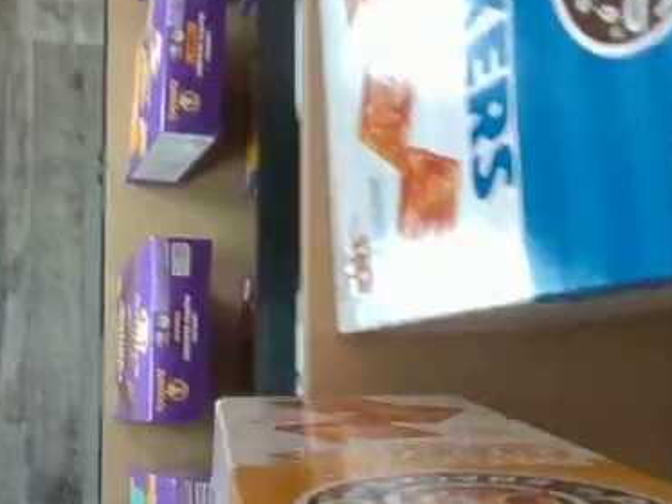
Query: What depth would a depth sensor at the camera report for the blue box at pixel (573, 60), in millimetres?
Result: 222
